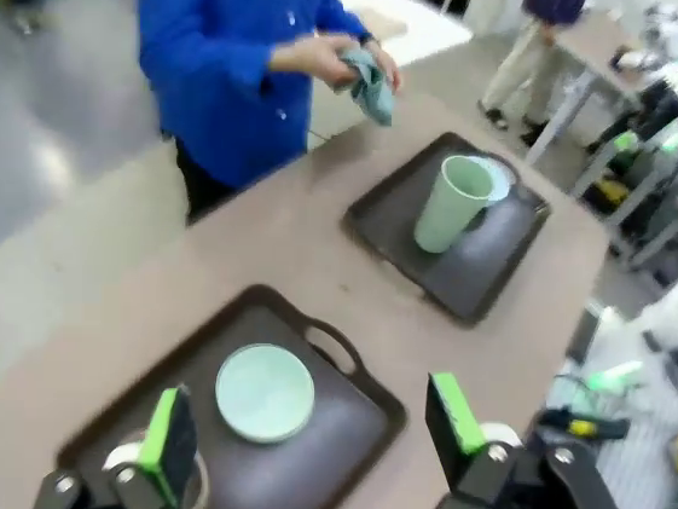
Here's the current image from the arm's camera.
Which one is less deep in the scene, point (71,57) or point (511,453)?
From the camera's viewpoint, the closer of point (71,57) and point (511,453) is point (511,453).
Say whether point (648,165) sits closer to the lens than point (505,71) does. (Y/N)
Y
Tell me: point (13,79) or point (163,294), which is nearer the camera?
Of point (13,79) and point (163,294), the camera is closer to point (163,294).
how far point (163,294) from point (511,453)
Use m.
The distance from point (163,294) to point (511,453) is 0.58 m.
